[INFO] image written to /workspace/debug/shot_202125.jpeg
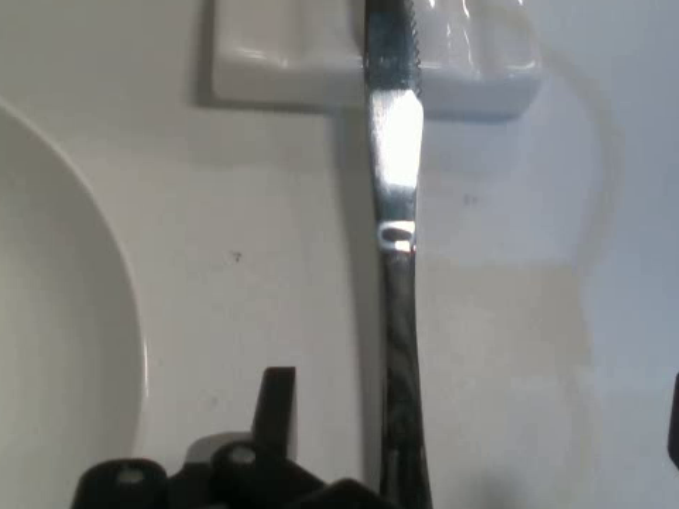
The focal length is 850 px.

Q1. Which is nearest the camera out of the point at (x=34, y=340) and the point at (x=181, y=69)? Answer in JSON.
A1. {"answer": "point at (x=34, y=340)"}

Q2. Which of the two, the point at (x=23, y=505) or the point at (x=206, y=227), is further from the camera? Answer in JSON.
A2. {"answer": "point at (x=206, y=227)"}

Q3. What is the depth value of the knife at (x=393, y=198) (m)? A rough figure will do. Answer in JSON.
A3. {"answer_m": 0.26}

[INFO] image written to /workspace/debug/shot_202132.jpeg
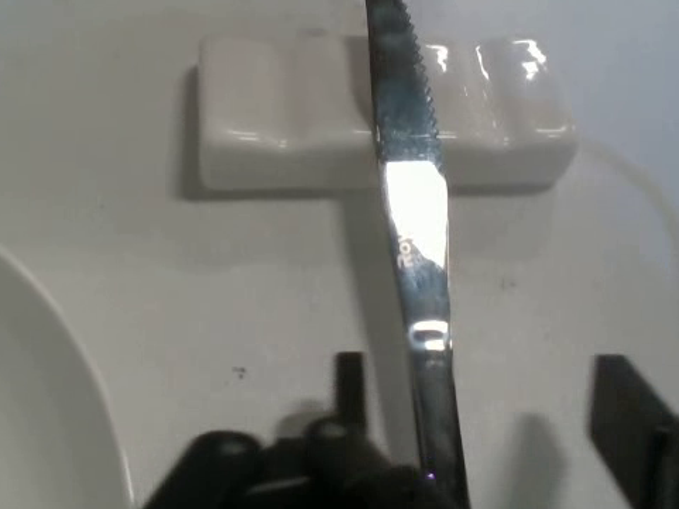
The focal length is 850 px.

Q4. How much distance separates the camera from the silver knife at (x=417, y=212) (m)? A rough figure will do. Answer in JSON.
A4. {"answer_m": 0.23}

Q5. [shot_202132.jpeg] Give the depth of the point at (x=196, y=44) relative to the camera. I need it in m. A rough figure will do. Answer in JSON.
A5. {"answer_m": 0.25}

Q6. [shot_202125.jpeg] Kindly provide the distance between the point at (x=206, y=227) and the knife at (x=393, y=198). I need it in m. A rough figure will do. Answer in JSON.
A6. {"answer_m": 0.06}

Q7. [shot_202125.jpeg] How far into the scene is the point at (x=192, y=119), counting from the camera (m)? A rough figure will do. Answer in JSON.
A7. {"answer_m": 0.27}

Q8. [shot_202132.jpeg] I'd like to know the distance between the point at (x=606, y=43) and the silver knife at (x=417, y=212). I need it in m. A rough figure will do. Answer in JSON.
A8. {"answer_m": 0.10}

